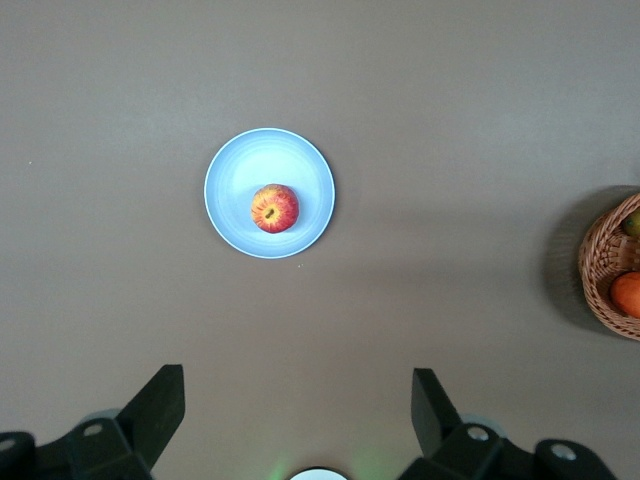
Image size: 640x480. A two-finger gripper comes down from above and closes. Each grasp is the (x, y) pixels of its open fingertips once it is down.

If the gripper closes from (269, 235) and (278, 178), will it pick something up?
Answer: Yes

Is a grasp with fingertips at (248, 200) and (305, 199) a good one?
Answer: Yes

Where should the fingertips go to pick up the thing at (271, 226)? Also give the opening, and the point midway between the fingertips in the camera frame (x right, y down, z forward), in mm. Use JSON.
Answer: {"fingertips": [[256, 184], [296, 229]], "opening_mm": 90, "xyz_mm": [-70, -56, 586]}

